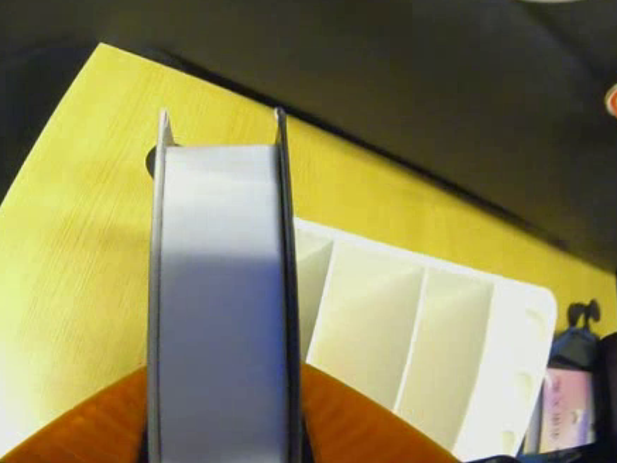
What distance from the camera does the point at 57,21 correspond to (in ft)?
1.084

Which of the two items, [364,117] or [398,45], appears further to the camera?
[364,117]

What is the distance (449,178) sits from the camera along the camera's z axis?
570 millimetres

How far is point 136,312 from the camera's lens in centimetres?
38.2

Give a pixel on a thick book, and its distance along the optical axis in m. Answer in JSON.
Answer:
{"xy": [223, 370], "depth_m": 0.111}

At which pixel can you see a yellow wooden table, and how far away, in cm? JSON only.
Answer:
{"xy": [34, 299], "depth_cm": 34.0}

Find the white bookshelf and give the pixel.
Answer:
(422,342)

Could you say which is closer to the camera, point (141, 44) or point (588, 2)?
point (588, 2)

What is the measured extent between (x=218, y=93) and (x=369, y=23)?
0.223 m

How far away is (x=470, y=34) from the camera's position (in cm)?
31.3

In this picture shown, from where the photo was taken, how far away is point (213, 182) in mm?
129

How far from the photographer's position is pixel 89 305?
364mm

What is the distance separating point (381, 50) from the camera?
0.359m

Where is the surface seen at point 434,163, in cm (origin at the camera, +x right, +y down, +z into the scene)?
(15.7, -9.1, 53.9)

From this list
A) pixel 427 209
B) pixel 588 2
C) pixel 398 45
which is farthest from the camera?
pixel 427 209

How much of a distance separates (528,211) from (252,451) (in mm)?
604

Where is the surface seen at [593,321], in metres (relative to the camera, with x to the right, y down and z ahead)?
(0.560, 0.211, 0.740)

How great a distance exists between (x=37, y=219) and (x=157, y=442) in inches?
13.63

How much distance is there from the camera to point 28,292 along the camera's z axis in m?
0.339
